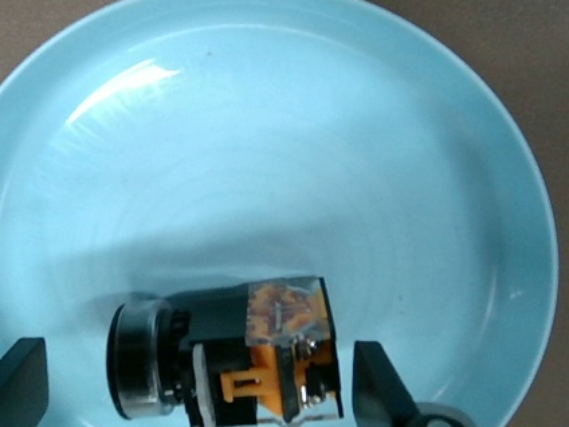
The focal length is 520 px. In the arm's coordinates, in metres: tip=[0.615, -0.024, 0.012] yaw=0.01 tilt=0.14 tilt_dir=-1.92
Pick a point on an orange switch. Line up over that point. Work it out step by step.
Orange switch: pixel (228, 367)
Where the gripper would land: (199, 368)
Gap right in the picture ≈ 0.011 m
Gap up in the picture ≈ 0.013 m
Picture right, in the arm's axes = (cos(yaw), sin(yaw)) = (cos(0.01), sin(0.01)) = (1.000, 0.010)
Picture up, in the arm's axes = (-sin(yaw), cos(yaw)) = (-0.010, 1.000)
Move = gap right × picture right + gap up × picture up = 0.011 × (1.000, 0.010) + 0.013 × (-0.010, 1.000) = (0.011, 0.013) m
Target = tip + move = (0.615, -0.024) + (0.011, 0.013) = (0.626, -0.011) m
Distance to move = √(0.011² + 0.013²) = 0.017 m
Lined up before moving (within 0.02 m)? 0.017 < 0.02, so yes
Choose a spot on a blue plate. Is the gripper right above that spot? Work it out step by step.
Blue plate: pixel (242, 113)
Where the gripper would land: (199, 368)
Gap right in the picture ≈ 0.015 m
Gap up in the picture ≈ 0.079 m
Picture right, in the arm's axes = (cos(yaw), sin(yaw)) = (cos(0.01), sin(0.01)) = (1.000, 0.010)
Picture up, in the arm's axes = (-sin(yaw), cos(yaw)) = (-0.010, 1.000)
Move = gap right × picture right + gap up × picture up = 0.015 × (1.000, 0.010) + 0.079 × (-0.010, 1.000) = (0.014, 0.079) m
Target = tip + move = (0.615, -0.024) + (0.014, 0.079) = (0.629, 0.055) m
Distance to move = √(0.014² + 0.079²) = 0.080 m
Lined up (within 0.02 m)? 0.080 ≥ 0.02, so no
